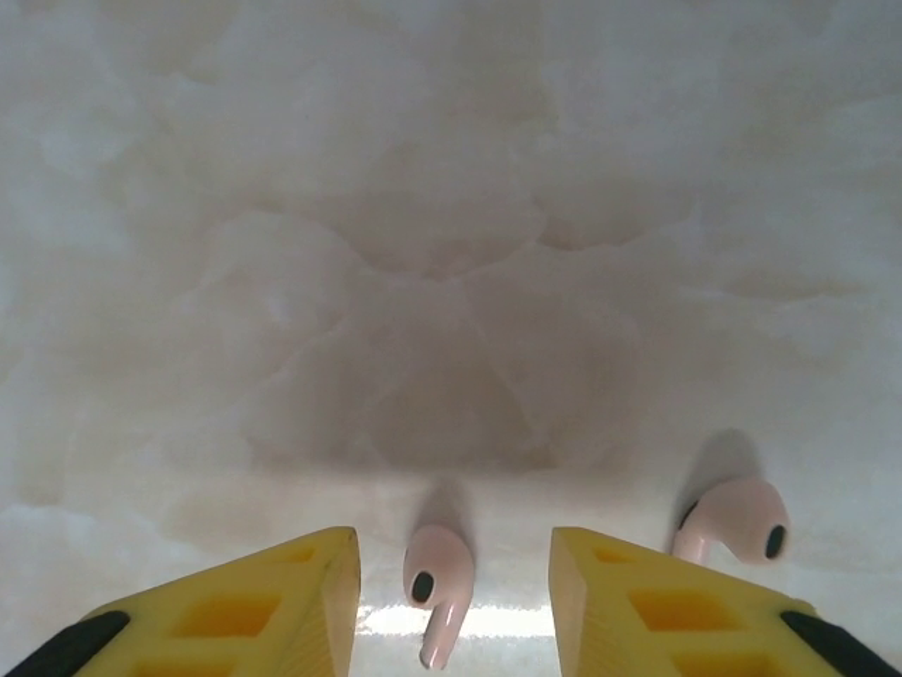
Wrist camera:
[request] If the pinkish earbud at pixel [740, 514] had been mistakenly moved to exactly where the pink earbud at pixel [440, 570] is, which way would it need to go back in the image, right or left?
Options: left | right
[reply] right
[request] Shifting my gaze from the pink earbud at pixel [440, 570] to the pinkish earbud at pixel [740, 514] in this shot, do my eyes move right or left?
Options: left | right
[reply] right
